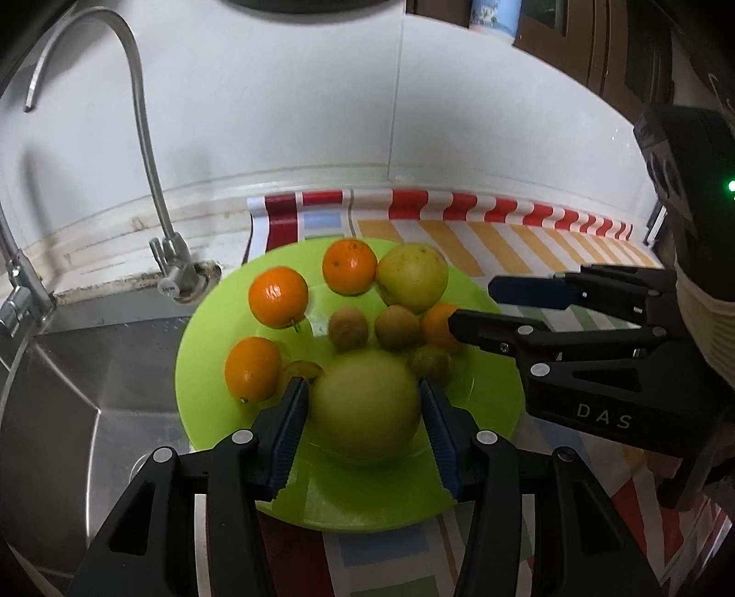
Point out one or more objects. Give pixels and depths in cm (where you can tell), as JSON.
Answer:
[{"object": "stainless steel sink", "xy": [83, 368]}, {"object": "large pale-green round fruit", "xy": [365, 407], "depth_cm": 9.5}]

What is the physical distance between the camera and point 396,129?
0.257 m

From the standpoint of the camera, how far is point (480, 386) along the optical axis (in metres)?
0.155

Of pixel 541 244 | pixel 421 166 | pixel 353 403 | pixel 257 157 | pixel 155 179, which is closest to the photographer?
pixel 353 403

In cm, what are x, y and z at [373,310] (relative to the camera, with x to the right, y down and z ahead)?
(0.7, -0.1, 20.3)

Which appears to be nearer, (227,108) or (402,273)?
(402,273)

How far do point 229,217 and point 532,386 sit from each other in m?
0.313

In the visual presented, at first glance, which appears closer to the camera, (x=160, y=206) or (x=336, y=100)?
(x=160, y=206)

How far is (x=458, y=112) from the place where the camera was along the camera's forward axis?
247 mm

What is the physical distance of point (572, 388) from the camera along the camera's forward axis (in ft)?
0.219

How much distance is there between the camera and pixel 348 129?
0.816 feet

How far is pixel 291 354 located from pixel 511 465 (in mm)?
142

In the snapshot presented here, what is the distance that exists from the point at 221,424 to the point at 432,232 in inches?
10.86

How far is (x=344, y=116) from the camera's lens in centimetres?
23.8

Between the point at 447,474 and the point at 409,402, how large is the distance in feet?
0.114

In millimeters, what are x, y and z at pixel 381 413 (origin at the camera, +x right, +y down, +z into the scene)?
(6, 36, 96)

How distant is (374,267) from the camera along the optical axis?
197 mm

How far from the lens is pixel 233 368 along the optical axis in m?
0.132
